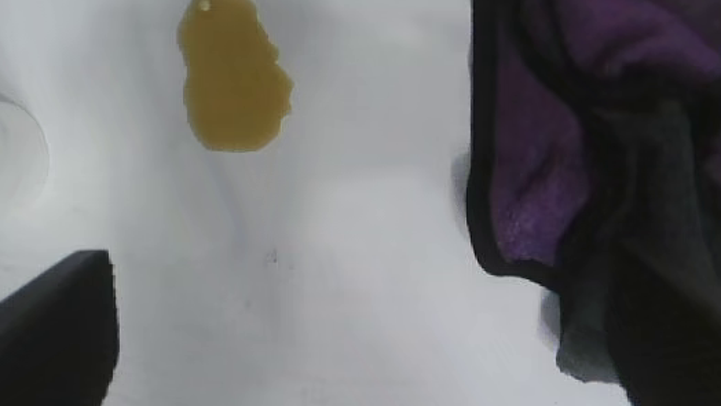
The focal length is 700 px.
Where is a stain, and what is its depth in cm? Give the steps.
Position in the image: (235, 70)
Opposite edges: (186, 75), (280, 65)
Size in pixels = √((280 − 186)² + (75 − 65)²) = 95 px
Physical size ≈ 4.4 cm
Distance = focal length × physical size / size in pixels = 700 × 4.4 / 95 = 32.4 cm
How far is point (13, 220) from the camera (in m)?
0.340
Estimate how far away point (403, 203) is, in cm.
28.8
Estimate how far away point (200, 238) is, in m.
0.314
